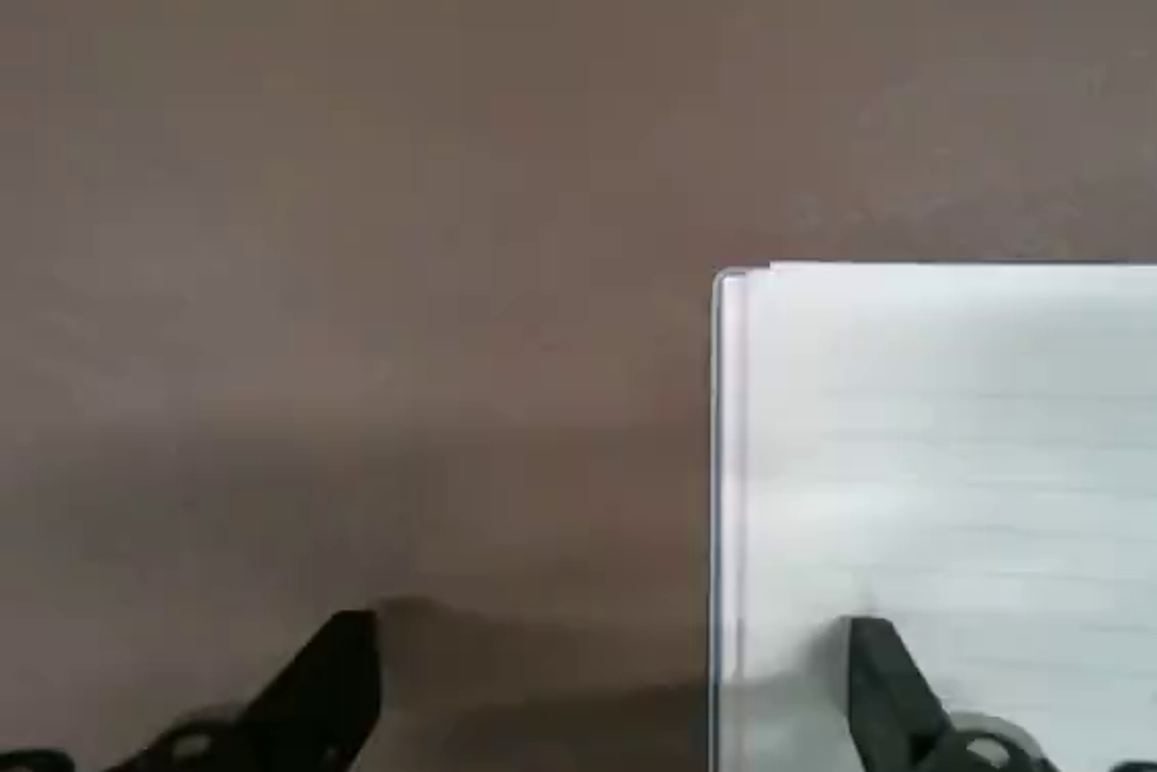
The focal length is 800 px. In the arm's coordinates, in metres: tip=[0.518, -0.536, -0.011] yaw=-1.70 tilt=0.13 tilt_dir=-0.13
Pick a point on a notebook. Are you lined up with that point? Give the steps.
Notebook: pixel (1035, 463)
Where the gripper would land: (616, 625)
Gap right in the image ≈ 0.077 m
Gap up in the image ≈ 0.033 m
Image right, in the arm's axes = (cos(yaw), sin(yaw)) = (cos(-1.70), sin(-1.70)) = (-0.129, -0.992)
Image up, in the arm's axes = (-sin(yaw), cos(yaw)) = (0.992, -0.129)
Move = gap right × image right + gap up × image up = 0.077 × (-0.129, -0.992) + 0.033 × (0.992, -0.129) = (0.023, -0.081) m
New position = tip + move = (0.518, -0.536) + (0.023, -0.081) = (0.541, -0.617) m
Length of the move = √(0.023² + (-0.081)²) = 0.084 m
Lined up (within 0.02 m)? 0.084 ≥ 0.02, so no
